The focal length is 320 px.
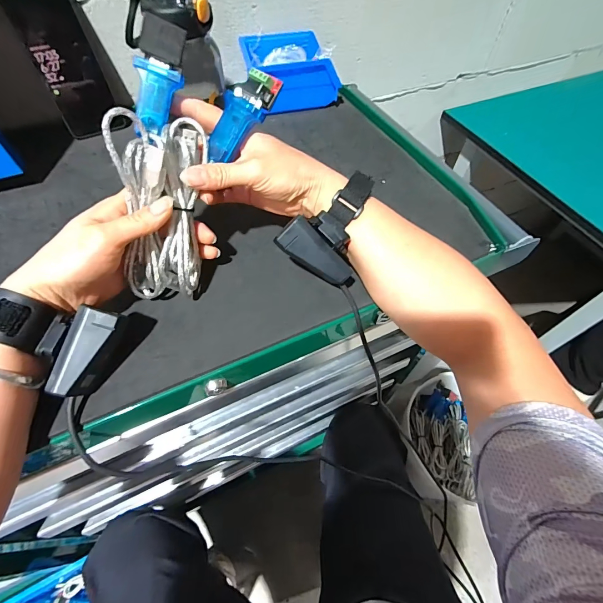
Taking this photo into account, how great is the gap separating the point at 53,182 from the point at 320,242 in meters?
0.38

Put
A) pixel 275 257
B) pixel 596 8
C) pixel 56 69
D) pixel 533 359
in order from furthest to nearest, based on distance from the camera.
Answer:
pixel 596 8
pixel 56 69
pixel 275 257
pixel 533 359

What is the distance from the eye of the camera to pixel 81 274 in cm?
23.8

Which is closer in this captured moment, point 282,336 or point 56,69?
point 282,336

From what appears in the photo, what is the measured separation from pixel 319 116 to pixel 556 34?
0.79 metres

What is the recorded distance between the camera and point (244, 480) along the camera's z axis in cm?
100.2

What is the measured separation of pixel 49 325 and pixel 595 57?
4.564 ft

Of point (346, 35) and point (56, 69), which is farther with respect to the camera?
point (346, 35)

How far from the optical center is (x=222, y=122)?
0.27 meters

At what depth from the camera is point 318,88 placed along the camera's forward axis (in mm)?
493

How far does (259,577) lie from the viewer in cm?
89.6

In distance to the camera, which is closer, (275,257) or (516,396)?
(516,396)

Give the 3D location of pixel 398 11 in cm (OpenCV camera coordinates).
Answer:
(17.3, -51.6, 57.8)

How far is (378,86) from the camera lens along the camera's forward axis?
661 mm

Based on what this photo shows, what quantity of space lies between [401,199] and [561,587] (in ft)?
1.22

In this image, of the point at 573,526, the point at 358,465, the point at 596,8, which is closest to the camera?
the point at 573,526

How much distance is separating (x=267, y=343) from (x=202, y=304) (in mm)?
75

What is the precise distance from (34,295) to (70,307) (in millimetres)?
26

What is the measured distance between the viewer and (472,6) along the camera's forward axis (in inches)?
24.81

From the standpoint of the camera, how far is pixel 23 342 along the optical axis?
0.750ft

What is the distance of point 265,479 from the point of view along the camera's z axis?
100.4 cm

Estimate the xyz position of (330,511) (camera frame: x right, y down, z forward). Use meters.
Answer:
(0.048, 0.349, 0.540)

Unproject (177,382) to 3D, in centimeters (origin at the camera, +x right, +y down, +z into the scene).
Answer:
(-10.6, 7.0, 27.8)
